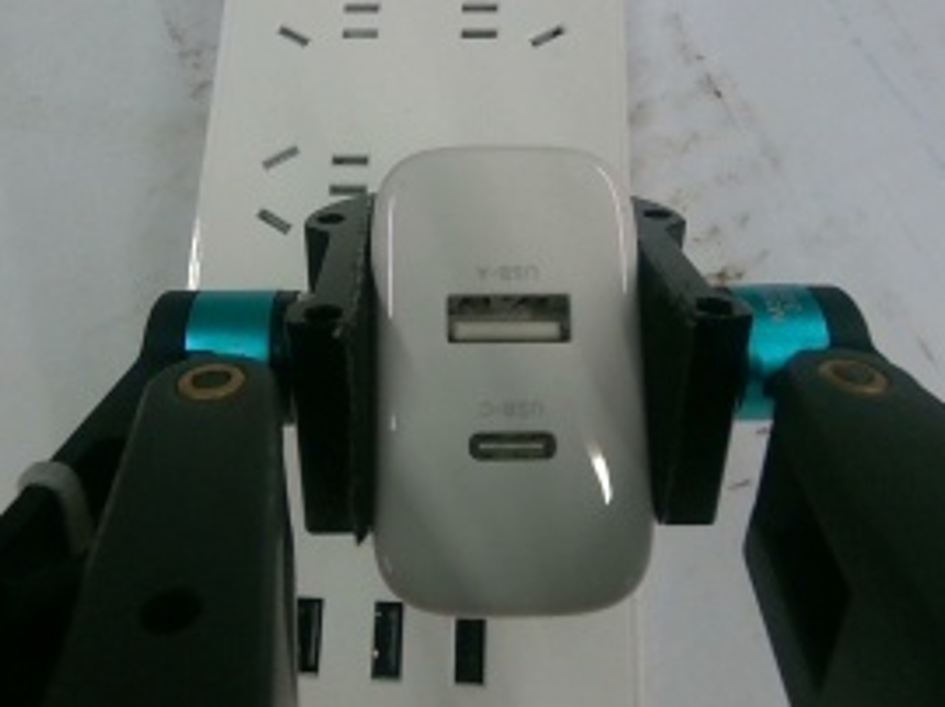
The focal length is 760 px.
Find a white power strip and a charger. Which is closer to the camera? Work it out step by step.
White power strip: at (425, 22), depth ≈ 16.1 cm
Charger: at (512, 449), depth ≈ 9.4 cm
Depths: 9.4 < 16.1
Closer to the camera: charger
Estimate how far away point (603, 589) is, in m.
0.092
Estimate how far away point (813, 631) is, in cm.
6.9
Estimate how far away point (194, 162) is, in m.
0.188
